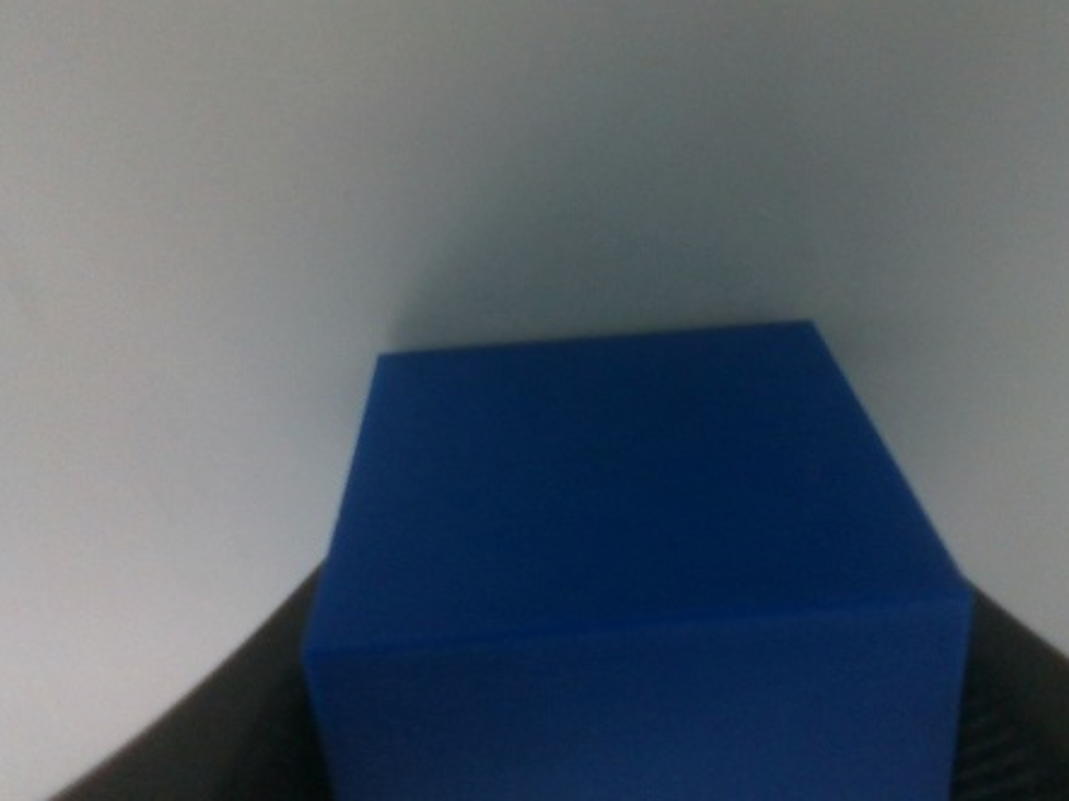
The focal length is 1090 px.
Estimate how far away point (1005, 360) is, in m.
0.14
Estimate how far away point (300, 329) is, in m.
0.12
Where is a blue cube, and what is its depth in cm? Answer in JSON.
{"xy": [640, 609], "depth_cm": 8.1}
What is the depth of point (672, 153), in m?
0.12
